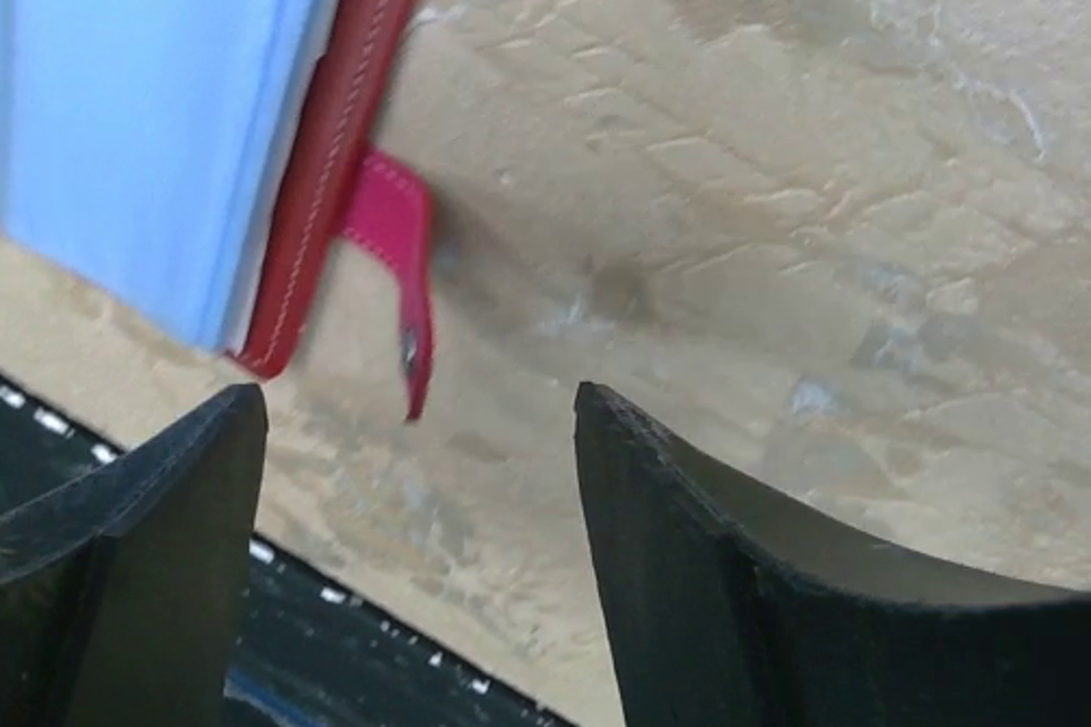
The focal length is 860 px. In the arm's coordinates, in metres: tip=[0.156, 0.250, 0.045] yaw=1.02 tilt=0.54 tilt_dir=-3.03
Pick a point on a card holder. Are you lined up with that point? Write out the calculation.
Card holder: pixel (66, 7)
Spot straight below the gripper: (469, 323)
Gap right in the picture ~ -0.077 m
Gap up in the picture ~ 0.061 m
Picture right, in the arm's axes = (cos(yaw), sin(yaw)) = (cos(1.02), sin(1.02)) = (0.523, 0.852)
Picture up, in the arm's axes = (-sin(yaw), cos(yaw)) = (-0.852, 0.523)
Move = gap right * picture right + gap up * picture up = -0.077 * (0.523, 0.852) + 0.061 * (-0.852, 0.523) = (-0.092, -0.034) m
Goal = tip + move = (0.156, 0.250) + (-0.092, -0.034) = (0.064, 0.216) m
Distance to move = sqrt((-0.092)**2 + (-0.034)**2) = 0.098 m
Lined up (within 0.02 m)? 0.098 >= 0.02, so no
